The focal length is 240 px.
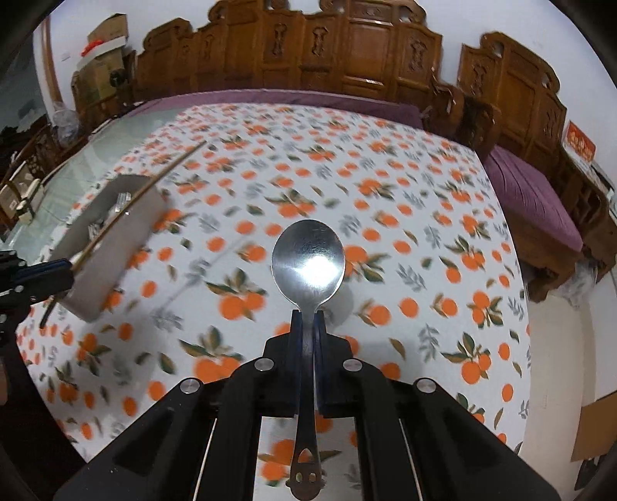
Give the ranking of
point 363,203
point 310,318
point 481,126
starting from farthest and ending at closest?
1. point 481,126
2. point 363,203
3. point 310,318

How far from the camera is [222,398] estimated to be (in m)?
0.061

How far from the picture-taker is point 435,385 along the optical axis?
64 mm

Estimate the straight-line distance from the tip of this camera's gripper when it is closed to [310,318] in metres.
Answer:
0.004

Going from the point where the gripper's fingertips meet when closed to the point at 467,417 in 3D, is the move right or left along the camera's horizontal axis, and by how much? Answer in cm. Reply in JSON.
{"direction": "right", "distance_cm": 4.7}

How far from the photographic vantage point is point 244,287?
0.231 metres

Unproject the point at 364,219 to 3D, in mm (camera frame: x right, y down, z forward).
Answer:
(71, -51, 288)

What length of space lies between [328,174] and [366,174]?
0.196ft

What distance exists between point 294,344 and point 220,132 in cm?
50.8

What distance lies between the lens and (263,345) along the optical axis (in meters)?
0.198

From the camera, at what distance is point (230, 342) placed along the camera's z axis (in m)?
0.198

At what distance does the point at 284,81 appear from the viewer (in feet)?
3.247

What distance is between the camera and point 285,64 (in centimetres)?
92.6

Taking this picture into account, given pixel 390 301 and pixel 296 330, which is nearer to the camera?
pixel 296 330

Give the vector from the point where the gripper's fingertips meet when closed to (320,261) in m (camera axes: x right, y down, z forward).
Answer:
(0.007, -0.036, 0.009)

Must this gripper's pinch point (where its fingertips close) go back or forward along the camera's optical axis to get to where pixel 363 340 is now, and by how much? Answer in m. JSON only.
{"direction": "forward", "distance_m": 0.072}

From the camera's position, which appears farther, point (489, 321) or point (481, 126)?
point (481, 126)

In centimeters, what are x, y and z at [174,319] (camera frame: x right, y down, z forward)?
(-13.3, 5.9, 20.7)

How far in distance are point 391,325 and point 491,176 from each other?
69.3 centimetres

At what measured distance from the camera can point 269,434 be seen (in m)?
0.153

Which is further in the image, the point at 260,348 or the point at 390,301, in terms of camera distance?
the point at 390,301

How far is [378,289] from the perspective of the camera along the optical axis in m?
0.232

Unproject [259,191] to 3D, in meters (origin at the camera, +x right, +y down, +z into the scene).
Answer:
(-0.066, -0.095, 0.316)

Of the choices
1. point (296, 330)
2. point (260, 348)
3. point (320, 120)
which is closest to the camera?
point (296, 330)

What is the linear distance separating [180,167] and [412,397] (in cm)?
45.4

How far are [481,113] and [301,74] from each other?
0.884m

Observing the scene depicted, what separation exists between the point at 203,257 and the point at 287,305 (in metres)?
0.112
